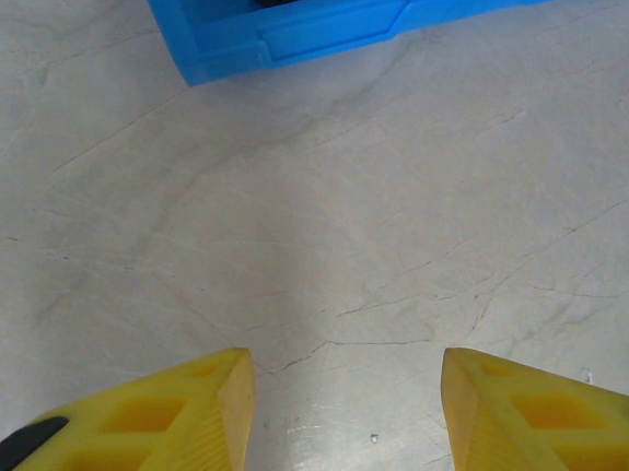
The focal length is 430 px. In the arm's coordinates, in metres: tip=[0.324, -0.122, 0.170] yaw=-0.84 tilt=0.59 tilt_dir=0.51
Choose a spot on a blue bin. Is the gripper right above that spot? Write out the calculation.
Blue bin: pixel (220, 34)
Spot straight below the gripper: (305, 304)
Gap right in the picture: about -0.041 m
Gap up in the picture: about 0.123 m
Picture right, in the arm's axes = (cos(yaw), sin(yaw)) = (cos(-0.84), sin(-0.84)) = (0.667, -0.745)
Picture up, in the arm's axes = (-sin(yaw), cos(yaw)) = (0.745, 0.667)
Move = gap right * picture right + gap up * picture up = -0.041 * (0.667, -0.745) + 0.123 * (0.745, 0.667) = (0.064, 0.113) m
Goal = tip + move = (0.324, -0.122) + (0.064, 0.113) = (0.388, -0.009) m
Length of the move = sqrt(0.064^2 + 0.113^2) = 0.130 m
Lined up (within 0.02 m)? 0.130 >= 0.02, so no
